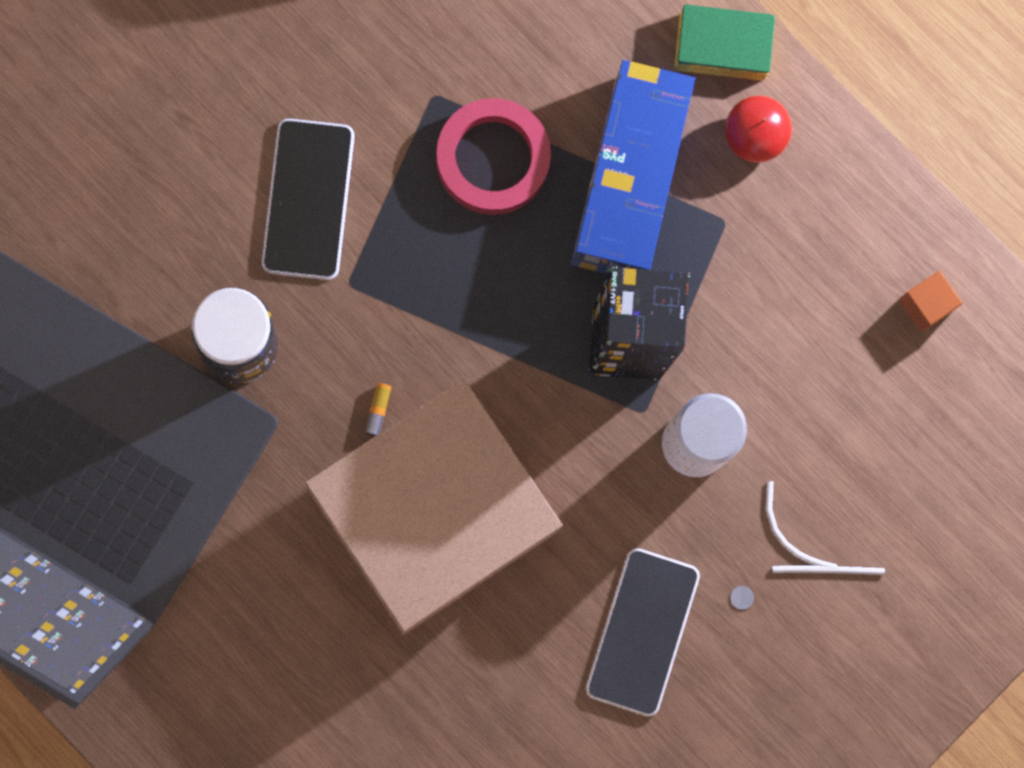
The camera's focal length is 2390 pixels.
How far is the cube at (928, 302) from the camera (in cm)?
229.2
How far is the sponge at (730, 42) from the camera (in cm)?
236.5
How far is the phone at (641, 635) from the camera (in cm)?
228.2
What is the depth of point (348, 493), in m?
2.213
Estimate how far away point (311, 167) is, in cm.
233.9
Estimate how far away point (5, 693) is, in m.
3.110
